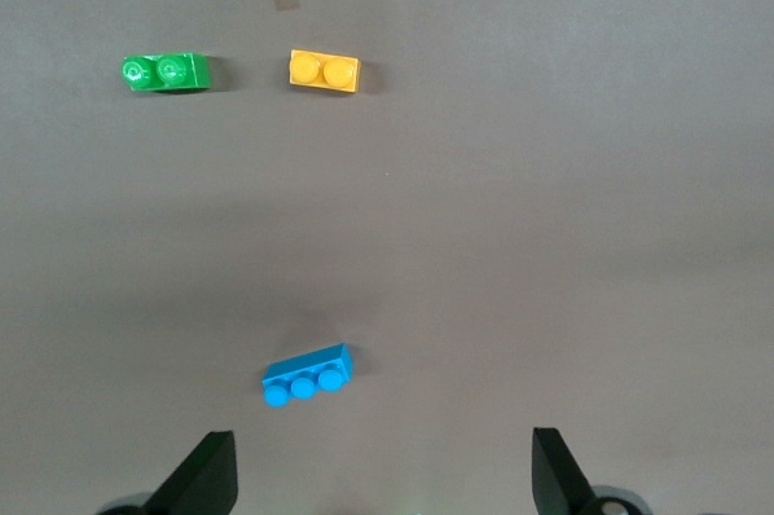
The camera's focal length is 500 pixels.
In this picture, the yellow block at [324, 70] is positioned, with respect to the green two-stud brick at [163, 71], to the right.
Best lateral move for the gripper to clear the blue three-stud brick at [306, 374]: right.
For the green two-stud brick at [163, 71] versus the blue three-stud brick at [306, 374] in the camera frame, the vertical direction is up.
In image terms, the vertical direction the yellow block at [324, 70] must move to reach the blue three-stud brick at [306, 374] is down.
